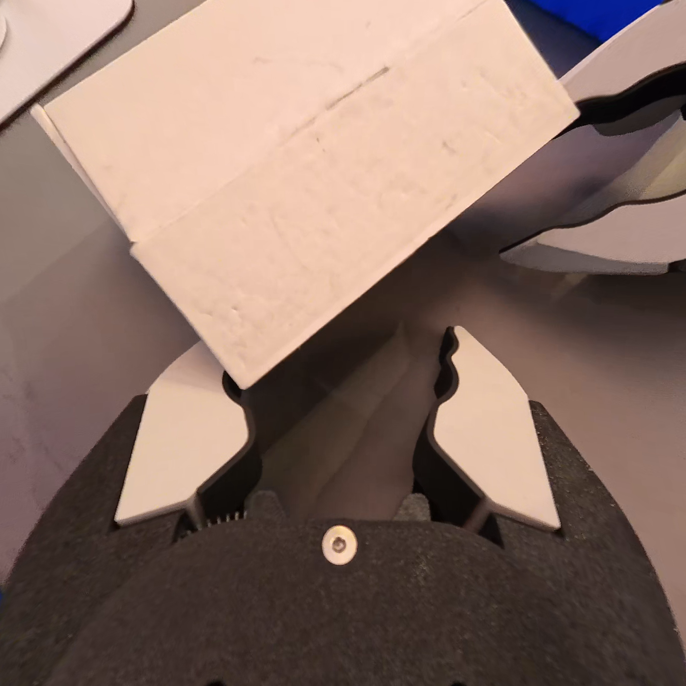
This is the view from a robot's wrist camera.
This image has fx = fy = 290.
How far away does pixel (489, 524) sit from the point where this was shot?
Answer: 5.9 centimetres.
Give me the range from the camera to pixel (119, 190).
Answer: 8.2 centimetres.
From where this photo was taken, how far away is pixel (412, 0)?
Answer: 9.5 centimetres.
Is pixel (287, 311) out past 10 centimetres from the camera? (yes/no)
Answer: No.
